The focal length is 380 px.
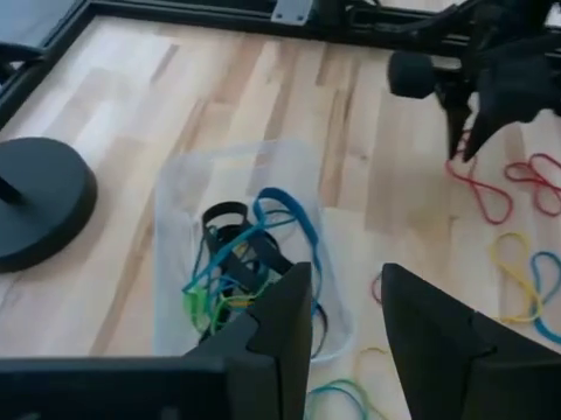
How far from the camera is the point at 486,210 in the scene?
384 mm

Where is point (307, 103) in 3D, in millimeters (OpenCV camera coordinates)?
(36, -136, 482)

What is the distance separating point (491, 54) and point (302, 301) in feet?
1.035

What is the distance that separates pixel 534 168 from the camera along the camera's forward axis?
40.7cm

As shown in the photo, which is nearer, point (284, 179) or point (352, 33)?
point (284, 179)

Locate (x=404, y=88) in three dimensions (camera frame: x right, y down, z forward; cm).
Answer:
(11.5, -11.2, 34.0)

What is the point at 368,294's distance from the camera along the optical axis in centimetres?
34.7

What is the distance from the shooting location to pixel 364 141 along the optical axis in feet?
1.453

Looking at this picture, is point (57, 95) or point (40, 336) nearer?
point (40, 336)

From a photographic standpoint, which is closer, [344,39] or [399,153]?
[399,153]

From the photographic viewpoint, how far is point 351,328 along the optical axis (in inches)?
13.07

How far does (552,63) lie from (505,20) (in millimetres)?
52

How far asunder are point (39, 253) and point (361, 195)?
0.323 meters

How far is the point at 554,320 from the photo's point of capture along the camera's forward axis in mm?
319

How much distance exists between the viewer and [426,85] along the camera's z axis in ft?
1.102

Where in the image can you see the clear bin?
[248, 252]

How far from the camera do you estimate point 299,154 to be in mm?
440

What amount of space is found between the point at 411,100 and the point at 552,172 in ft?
0.605
